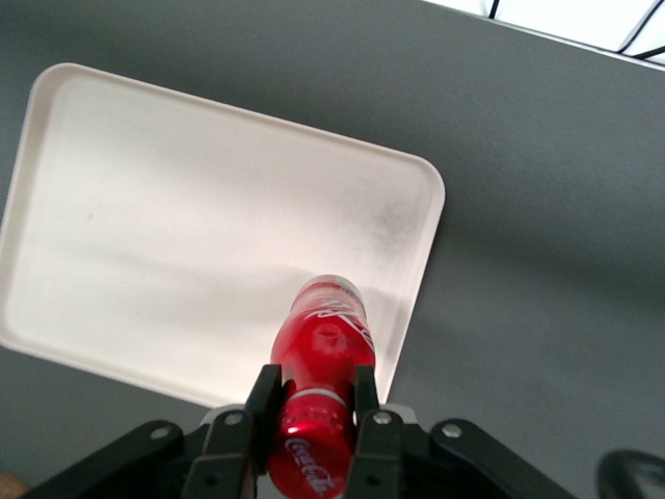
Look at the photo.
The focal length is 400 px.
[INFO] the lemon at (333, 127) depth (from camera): no lemon in view
[INFO] Distance (pixel (78, 159), the tray at (157, 230)): 9.7 centimetres
[INFO] pixel (78, 374) depth estimate: 37.8 centimetres
[INFO] Euclidean pixel (404, 303)–the bottle at (323, 344): 21.7 centimetres
